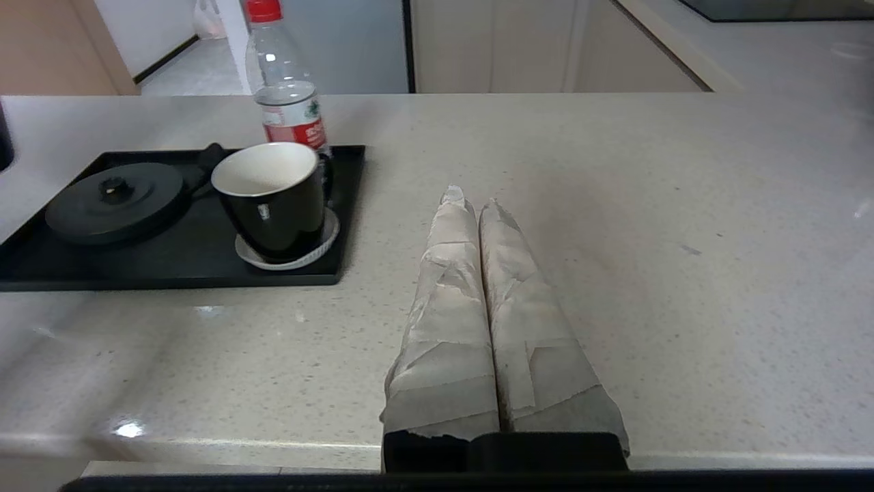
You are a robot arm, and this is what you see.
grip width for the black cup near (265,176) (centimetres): 8.7
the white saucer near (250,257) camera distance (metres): 0.425
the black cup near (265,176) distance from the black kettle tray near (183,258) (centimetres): 12.0
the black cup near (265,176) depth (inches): 16.6
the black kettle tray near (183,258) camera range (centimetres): 43.7
